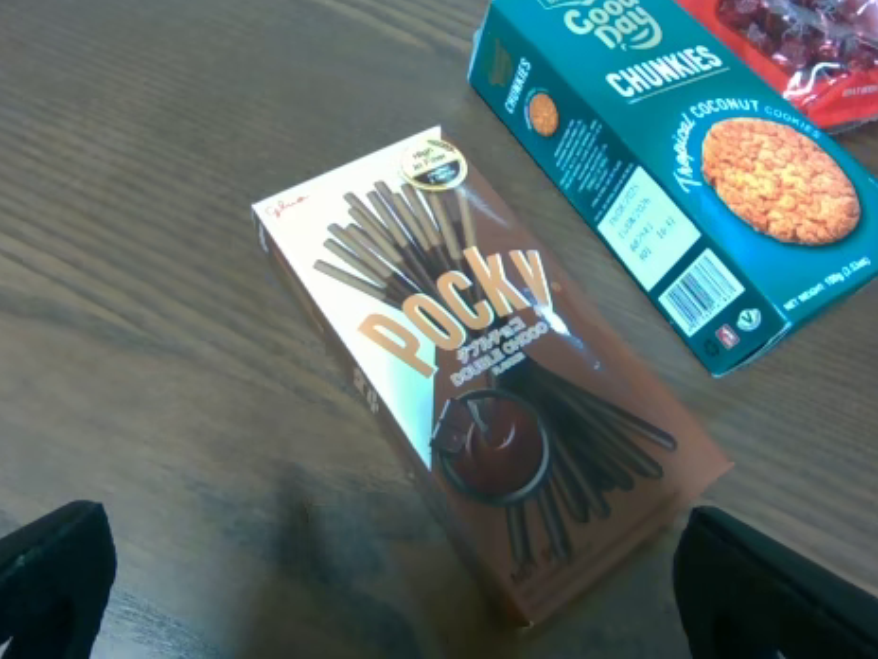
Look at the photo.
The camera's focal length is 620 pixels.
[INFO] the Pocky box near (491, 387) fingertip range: 8.6 cm
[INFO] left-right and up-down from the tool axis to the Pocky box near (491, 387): right: 2.9 cm / down: 2.2 cm
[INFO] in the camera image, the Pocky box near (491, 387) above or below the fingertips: above
